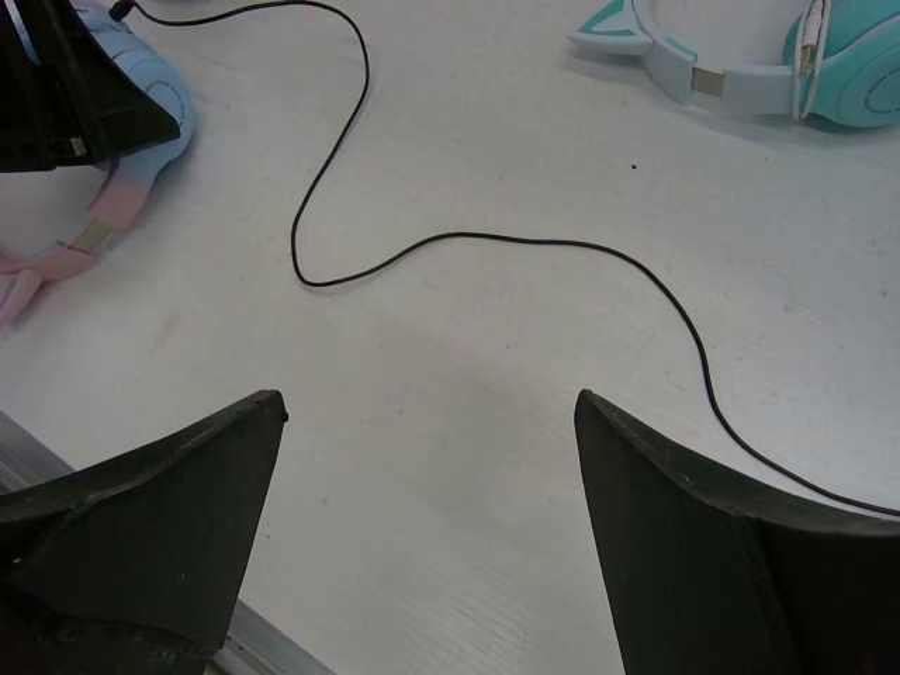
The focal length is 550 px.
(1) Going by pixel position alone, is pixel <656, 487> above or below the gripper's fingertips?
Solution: In the 2D image, pixel <656, 487> is below the gripper's fingertips.
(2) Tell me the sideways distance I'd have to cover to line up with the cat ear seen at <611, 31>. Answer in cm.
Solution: Probably 10.1 cm to the right.
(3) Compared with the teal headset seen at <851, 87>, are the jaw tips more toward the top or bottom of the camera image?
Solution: The jaw tips are nearer the bottom of the camera image than the teal headset seen at <851, 87>.
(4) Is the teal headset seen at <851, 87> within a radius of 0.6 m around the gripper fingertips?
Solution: Yes
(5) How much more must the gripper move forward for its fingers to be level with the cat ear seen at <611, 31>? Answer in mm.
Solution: 275 mm or so.
